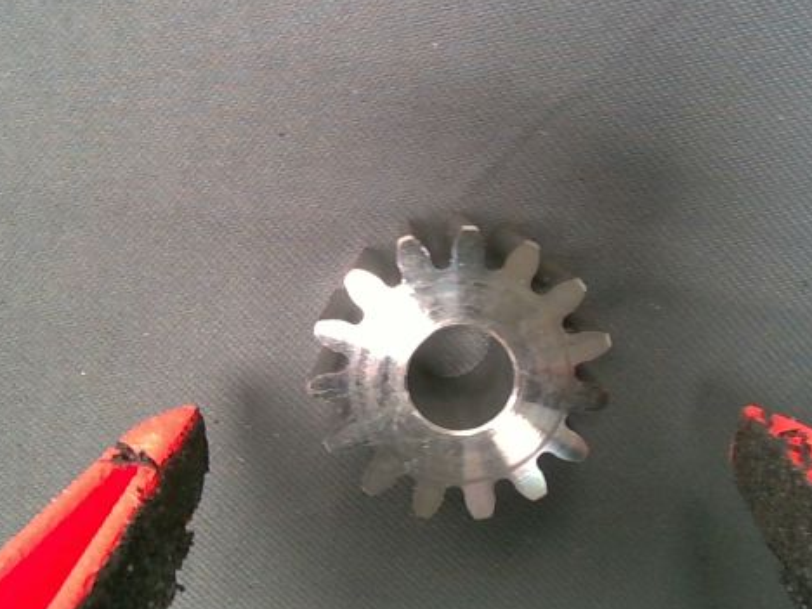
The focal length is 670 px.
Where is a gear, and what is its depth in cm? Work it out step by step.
Location: (441, 450)
Edge pixels: (424, 515), (482, 242)
Span in pixels = sqrt((482 - 424)^2 + (515 - 242)^2) = 279 px
True span: about 4.2 cm
Depth = focal length * true span / span in pixels = 670 * 4.2 / 279 = 10.1 cm
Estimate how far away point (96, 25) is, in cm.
10.7
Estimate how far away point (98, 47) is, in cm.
10.8
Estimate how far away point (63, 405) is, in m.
0.117
